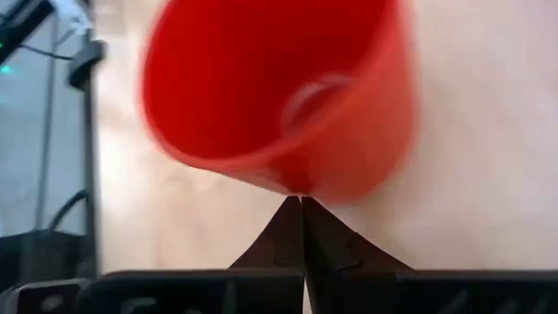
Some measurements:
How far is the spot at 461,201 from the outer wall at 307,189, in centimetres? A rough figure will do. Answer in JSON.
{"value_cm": 7}
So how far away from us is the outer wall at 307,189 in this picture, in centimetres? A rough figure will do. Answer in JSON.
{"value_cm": 12}
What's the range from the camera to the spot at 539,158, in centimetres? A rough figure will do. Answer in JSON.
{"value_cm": 12}
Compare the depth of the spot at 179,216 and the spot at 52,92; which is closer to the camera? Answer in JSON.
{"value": "spot at 179,216"}
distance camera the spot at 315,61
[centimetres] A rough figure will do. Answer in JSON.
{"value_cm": 16}
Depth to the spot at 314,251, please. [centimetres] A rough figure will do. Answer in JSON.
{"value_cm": 8}
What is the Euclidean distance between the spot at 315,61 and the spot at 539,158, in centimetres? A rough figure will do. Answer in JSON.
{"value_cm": 11}
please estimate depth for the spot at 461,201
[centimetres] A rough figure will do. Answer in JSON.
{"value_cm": 12}
